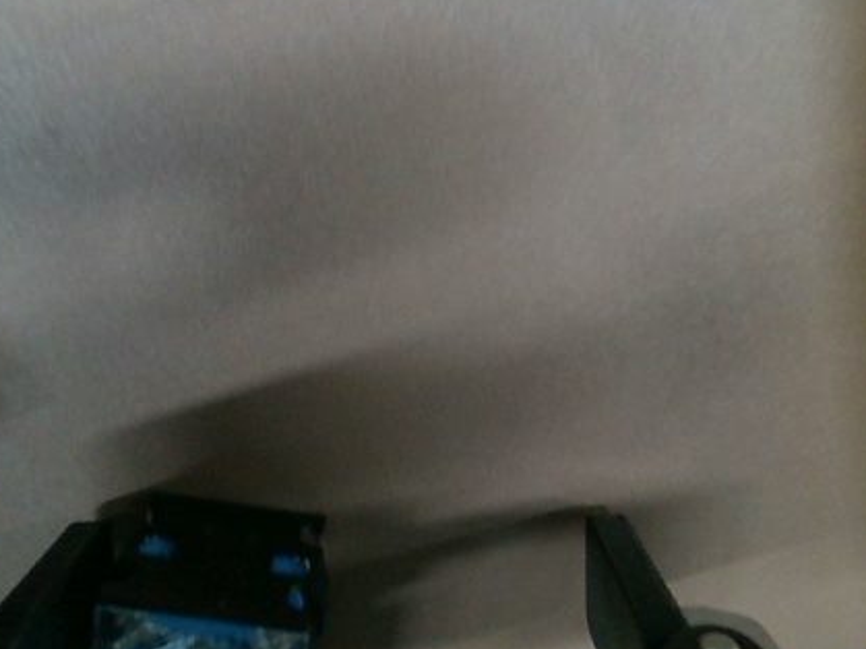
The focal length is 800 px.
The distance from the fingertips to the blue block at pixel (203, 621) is 0.05 m.
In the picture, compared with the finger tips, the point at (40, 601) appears lower.
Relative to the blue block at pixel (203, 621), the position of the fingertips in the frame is higher.
